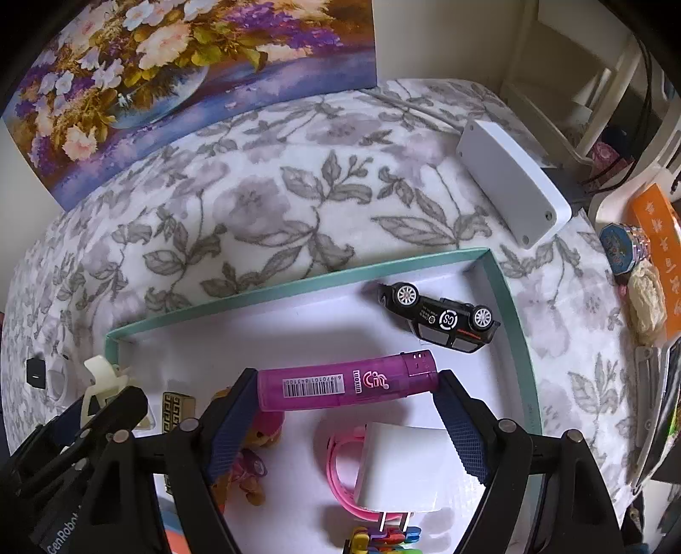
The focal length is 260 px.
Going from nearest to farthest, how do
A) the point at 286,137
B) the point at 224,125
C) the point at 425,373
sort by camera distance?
the point at 425,373 < the point at 286,137 < the point at 224,125

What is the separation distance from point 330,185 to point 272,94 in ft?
0.60

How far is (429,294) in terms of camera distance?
16.7 centimetres

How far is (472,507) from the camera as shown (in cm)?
11.9

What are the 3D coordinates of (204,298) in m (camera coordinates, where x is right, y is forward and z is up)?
(-0.107, 0.178, 0.002)

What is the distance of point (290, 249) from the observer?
18.6 centimetres

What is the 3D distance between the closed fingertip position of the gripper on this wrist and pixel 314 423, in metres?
0.05

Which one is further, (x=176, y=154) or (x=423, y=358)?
(x=176, y=154)

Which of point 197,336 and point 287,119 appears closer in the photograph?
point 197,336

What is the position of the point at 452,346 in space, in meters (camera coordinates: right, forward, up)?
(0.060, 0.136, -0.026)

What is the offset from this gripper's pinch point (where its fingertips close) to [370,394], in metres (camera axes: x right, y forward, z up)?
(0.010, -0.023, -0.004)

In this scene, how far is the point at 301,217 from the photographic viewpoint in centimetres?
19.4

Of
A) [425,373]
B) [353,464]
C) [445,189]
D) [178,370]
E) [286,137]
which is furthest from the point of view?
[286,137]

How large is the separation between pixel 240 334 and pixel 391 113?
26.8cm

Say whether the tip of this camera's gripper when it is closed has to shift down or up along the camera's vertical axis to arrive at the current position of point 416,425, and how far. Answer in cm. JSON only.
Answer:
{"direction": "down", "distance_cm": 3.9}

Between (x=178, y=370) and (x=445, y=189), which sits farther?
(x=445, y=189)

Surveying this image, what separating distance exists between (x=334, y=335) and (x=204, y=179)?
207 mm

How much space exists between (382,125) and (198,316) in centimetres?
24.4

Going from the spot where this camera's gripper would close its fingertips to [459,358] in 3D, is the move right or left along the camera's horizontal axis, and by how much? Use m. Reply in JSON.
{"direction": "right", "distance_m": 0.072}

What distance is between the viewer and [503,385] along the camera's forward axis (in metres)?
0.14

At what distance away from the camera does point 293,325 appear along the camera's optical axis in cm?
16.6

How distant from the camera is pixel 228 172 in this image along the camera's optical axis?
0.22 m

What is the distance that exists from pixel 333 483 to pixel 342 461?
18mm

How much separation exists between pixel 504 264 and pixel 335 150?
0.580 feet

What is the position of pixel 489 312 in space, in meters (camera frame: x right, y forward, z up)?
(0.078, 0.126, -0.006)

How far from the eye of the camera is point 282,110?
9.75 inches

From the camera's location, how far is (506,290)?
0.14 meters
